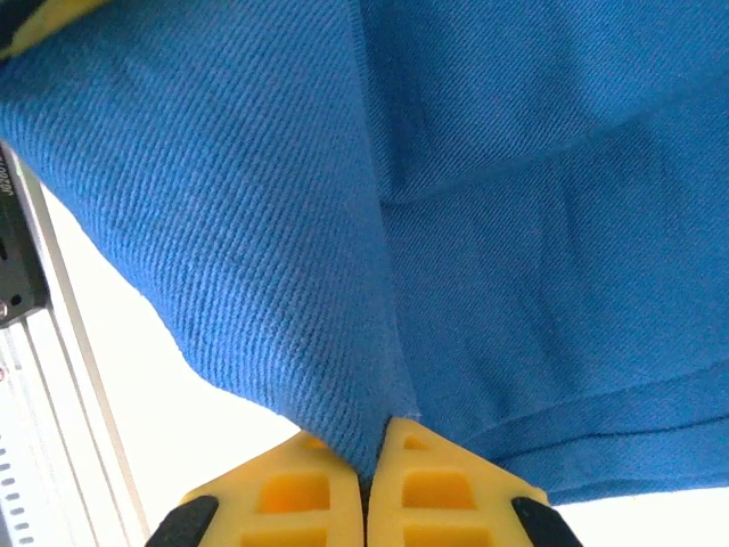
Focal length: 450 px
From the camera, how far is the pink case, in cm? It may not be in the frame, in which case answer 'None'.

None

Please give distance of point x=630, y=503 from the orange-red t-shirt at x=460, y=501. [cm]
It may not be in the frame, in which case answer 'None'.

None

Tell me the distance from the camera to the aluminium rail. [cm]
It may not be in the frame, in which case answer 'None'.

28.5

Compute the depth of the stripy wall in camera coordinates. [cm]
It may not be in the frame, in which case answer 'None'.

None

